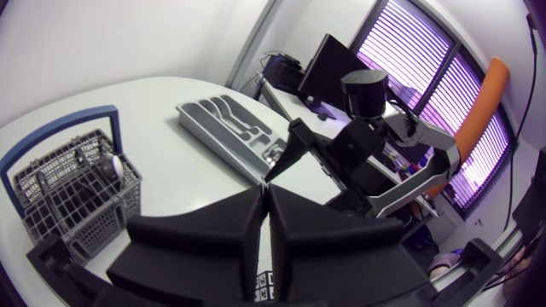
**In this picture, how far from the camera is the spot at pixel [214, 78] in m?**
The spot at pixel [214, 78] sits about 1.25 meters away.

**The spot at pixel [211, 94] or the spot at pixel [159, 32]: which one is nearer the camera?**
The spot at pixel [159, 32], by the look of it.

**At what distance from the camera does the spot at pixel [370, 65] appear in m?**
Around 1.94 meters.

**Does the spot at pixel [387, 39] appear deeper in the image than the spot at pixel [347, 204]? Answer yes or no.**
Yes

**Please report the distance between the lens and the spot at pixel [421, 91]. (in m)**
Roughly 1.79 meters from the viewpoint.

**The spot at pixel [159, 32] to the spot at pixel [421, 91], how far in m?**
About 2.67 meters.

